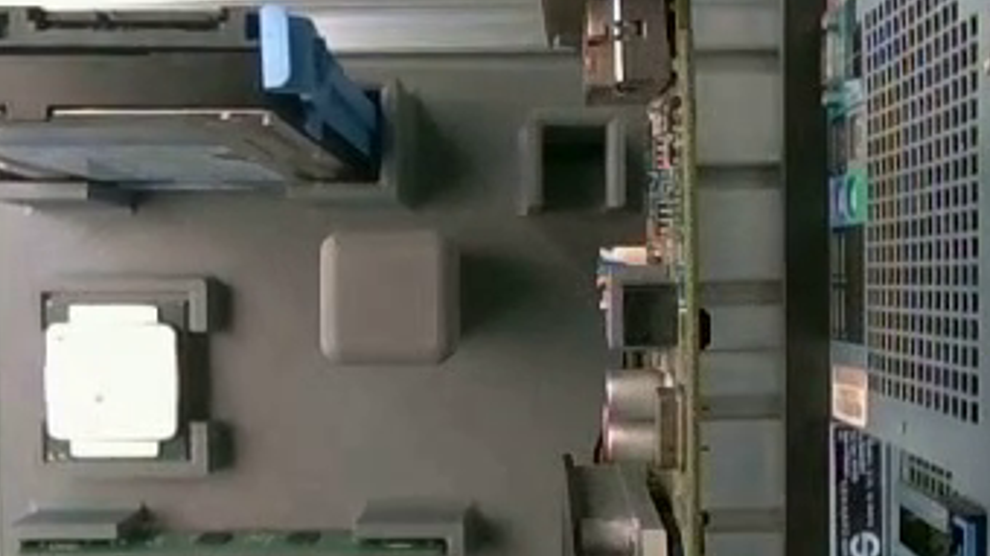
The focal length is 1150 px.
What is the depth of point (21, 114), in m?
0.23
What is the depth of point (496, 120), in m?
0.39
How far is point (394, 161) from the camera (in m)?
0.35
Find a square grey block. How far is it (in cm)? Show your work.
Position in the image: (385, 280)
Edges: (321, 295), (458, 295)
Apparent size = 458 - 321 = 137 px
True size ≈ 2.9 cm
Depth = focal length · true size / apparent size = 1150 · 2.9 / 137 = 24.3 cm
